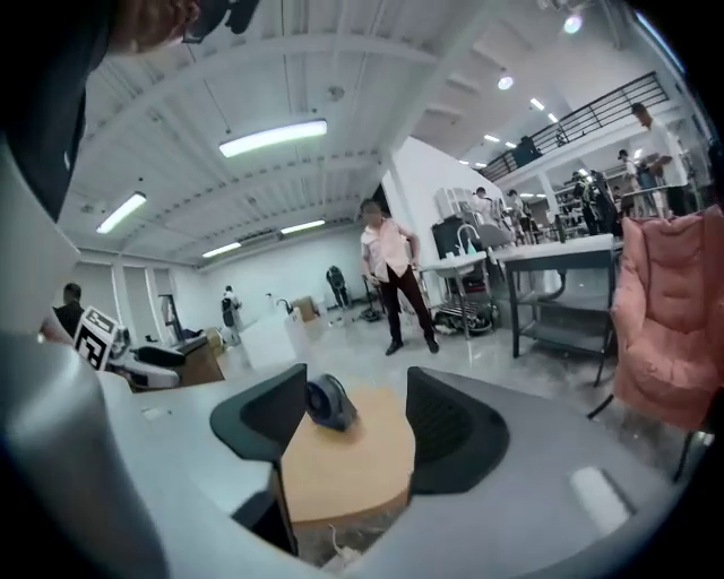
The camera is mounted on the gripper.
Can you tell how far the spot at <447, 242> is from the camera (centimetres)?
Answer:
215.5
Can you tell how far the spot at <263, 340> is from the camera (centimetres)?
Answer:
220.5
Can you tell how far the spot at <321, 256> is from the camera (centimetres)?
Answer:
563.3
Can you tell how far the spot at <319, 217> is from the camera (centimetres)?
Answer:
455.4
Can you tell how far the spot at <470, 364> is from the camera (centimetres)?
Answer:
117.8
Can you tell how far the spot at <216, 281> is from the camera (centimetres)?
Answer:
491.1
